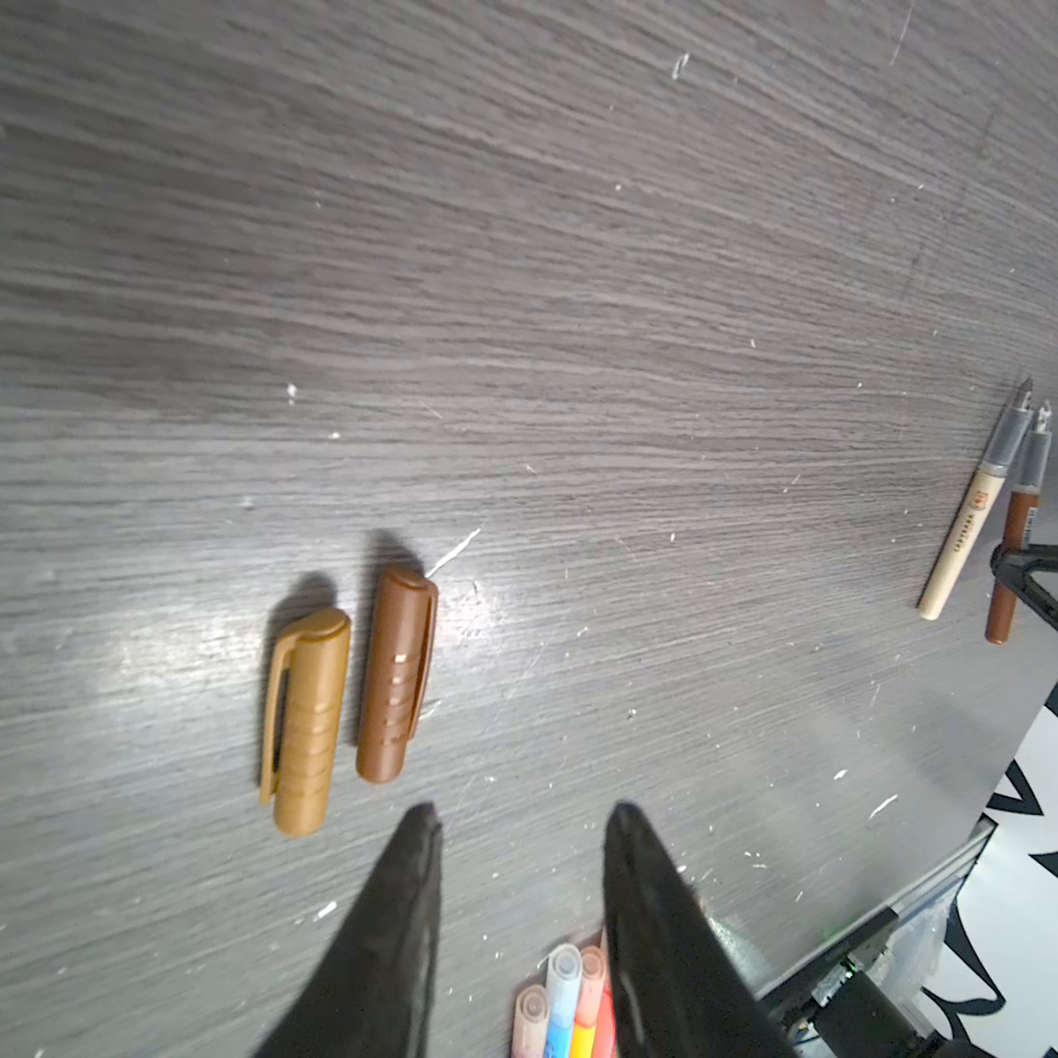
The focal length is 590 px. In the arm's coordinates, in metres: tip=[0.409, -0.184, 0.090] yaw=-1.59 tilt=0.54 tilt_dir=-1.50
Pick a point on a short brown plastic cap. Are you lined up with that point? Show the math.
Short brown plastic cap: at (393, 676)
Spot straight below the gripper: (382, 635)
Offset right in the image ≈ 0.001 m
Offset up in the image ≈ -0.011 m
Image right, in the arm's axes = (cos(yaw), sin(yaw)) = (cos(-1.59), sin(-1.59)) = (-0.019, -1.000)
Image up, in the arm's axes = (-sin(yaw), cos(yaw)) = (1.000, -0.019)
Move = offset right · image right + offset up · image up = 0.001 · (-0.019, -1.000) + (-0.011) · (1.000, -0.019) = (-0.011, -0.001) m
Target = tip + move = (0.409, -0.184) + (-0.011, -0.001) = (0.398, -0.185) m
Distance to move = √((-0.011)² + (-0.001)²) = 0.011 m
Lined up (within 0.02 m)? 0.011 < 0.02, so yes
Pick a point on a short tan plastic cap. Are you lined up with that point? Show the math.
Short tan plastic cap: at (305, 725)
Spot straight below the gripper: (382, 635)
Offset right in the image ≈ -0.022 m
Offset up in the image ≈ -0.015 m
Image right, in the arm's axes = (cos(yaw), sin(yaw)) = (cos(-1.59), sin(-1.59)) = (-0.019, -1.000)
Image up, in the arm's axes = (-sin(yaw), cos(yaw)) = (1.000, -0.019)
Move = offset right · image right + offset up · image up = -0.022 · (-0.019, -1.000) + (-0.015) · (1.000, -0.019) = (-0.015, 0.022) m
Target = tip + move = (0.409, -0.184) + (-0.015, 0.022) = (0.394, -0.162) m
Distance to move = √((-0.015)² + 0.022²) = 0.027 m
Lined up (within 0.02 m)? 0.027 ≥ 0.02, so no
